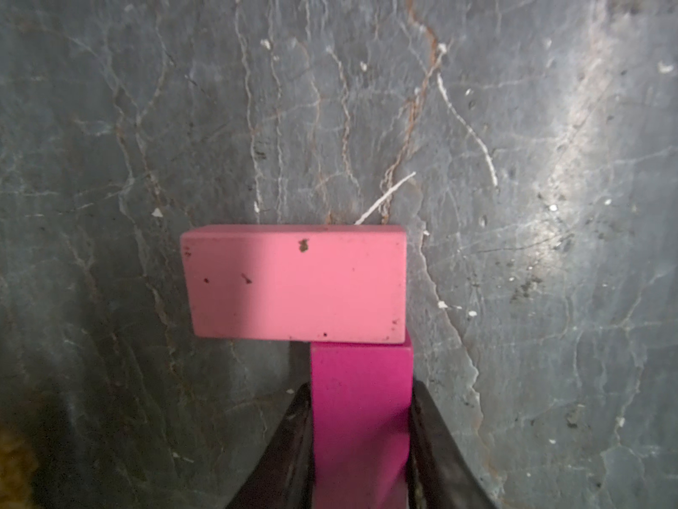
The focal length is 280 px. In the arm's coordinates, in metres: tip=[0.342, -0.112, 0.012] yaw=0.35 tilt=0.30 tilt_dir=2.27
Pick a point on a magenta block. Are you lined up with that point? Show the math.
Magenta block: at (361, 440)
Going straight down, the gripper lands at: (363, 404)
Offset right in the image ≈ 0.001 m
Offset up in the image ≈ 0.006 m (measured in the arm's xy plane; from this camera angle, the point appears below the landing spot)
Image right, in the arm's axes = (cos(yaw), sin(yaw)) = (cos(0.35), sin(0.35)) = (0.939, 0.343)
Image up, in the arm's axes = (-sin(yaw), cos(yaw)) = (-0.343, 0.939)
Move = offset right × image right + offset up × image up = 0.001 × (0.939, 0.343) + 0.006 × (-0.343, 0.939) = (-0.001, 0.006) m
Goal = tip + move = (0.342, -0.112) + (-0.001, 0.006) = (0.341, -0.106) m
Length of the move = √((-0.001)² + 0.006²) = 0.006 m
Lined up (within 0.02 m)? 0.006 < 0.02, so yes
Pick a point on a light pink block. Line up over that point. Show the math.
Light pink block: at (295, 284)
Going straight down, the gripper lands at: (363, 404)
Offset right in the image ≈ -0.015 m
Offset up in the image ≈ 0.045 m
Image right, in the arm's axes = (cos(yaw), sin(yaw)) = (cos(0.35), sin(0.35)) = (0.939, 0.343)
Image up, in the arm's axes = (-sin(yaw), cos(yaw)) = (-0.343, 0.939)
Move = offset right × image right + offset up × image up = -0.015 × (0.939, 0.343) + 0.045 × (-0.343, 0.939) = (-0.030, 0.037) m
Goal = tip + move = (0.342, -0.112) + (-0.030, 0.037) = (0.312, -0.075) m
Length of the move = √((-0.030)² + 0.037²) = 0.048 m
Lined up already (within 0.02 m)? 0.048 ≥ 0.02, so no
